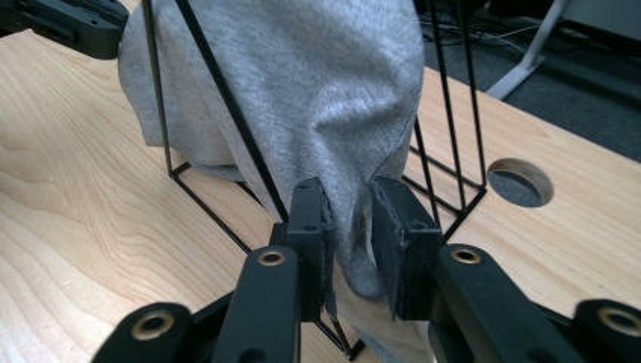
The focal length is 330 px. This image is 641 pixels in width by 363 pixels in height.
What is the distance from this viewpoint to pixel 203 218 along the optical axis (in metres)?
0.241

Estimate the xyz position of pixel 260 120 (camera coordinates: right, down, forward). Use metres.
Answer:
(-0.023, -0.023, 0.126)

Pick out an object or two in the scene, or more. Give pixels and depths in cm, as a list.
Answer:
- rack [235, 112]: 12.3 cm

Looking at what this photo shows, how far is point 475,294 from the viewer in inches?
2.26

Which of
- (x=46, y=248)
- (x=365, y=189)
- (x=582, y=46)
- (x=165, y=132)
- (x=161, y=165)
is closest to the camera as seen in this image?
(x=365, y=189)

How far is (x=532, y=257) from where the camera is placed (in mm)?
222

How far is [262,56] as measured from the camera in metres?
0.119

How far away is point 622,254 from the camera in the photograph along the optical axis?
0.224 m

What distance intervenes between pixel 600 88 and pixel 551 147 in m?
1.498

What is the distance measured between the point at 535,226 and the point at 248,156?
0.217 metres

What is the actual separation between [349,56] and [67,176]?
27.2 cm

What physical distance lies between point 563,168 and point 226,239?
275 mm

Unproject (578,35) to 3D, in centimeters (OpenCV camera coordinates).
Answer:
(123.9, -69.8, 156.4)

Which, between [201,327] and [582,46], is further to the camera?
[582,46]

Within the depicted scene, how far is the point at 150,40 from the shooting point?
0.146m

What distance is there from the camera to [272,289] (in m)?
0.058

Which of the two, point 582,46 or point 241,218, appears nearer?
point 241,218

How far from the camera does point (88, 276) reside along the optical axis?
21.4 cm
